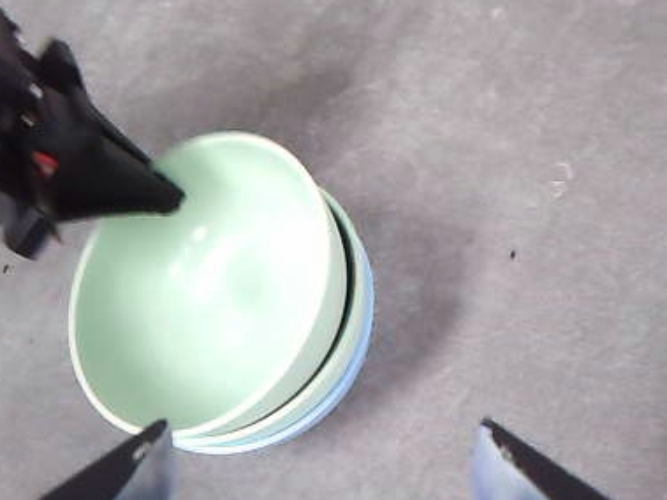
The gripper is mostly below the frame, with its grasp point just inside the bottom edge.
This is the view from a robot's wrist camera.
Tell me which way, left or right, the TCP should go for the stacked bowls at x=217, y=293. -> Left, judging by the image.
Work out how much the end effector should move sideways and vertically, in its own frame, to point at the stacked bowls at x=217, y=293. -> Move 0.055 meters left and 0.076 meters down.
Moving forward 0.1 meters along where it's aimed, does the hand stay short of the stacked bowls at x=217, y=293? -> Yes
